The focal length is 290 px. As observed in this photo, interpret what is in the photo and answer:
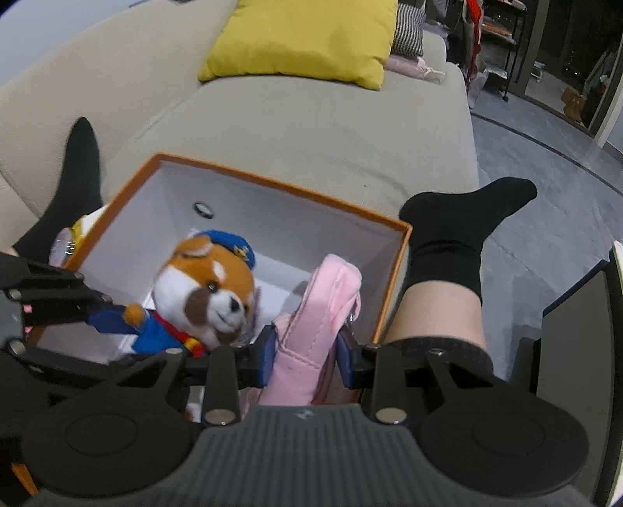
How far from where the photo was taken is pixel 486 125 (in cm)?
115.8

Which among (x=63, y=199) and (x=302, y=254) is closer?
(x=302, y=254)

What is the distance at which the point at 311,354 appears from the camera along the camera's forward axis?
0.119 meters

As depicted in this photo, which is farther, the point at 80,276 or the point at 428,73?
the point at 428,73

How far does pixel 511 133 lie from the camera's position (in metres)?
1.143

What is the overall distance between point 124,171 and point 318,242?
1.314 ft

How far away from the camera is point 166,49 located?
1.589 ft

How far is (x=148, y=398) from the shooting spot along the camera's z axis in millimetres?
57

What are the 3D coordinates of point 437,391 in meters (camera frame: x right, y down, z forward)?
(0.035, 0.034, 0.066)

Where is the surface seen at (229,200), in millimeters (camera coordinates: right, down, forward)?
(-66, -54, 239)

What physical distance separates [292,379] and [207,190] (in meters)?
0.184

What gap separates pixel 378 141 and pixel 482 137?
1.073m

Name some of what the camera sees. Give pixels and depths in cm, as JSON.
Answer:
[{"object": "pink bag", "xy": [323, 308], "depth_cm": 12.9}]

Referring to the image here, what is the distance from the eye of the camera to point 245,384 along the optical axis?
3.54 inches

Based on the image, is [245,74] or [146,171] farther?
[245,74]

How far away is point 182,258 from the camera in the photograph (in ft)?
0.531

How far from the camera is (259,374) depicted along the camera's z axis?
0.294 ft

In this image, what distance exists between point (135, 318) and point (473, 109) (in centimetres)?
171.0
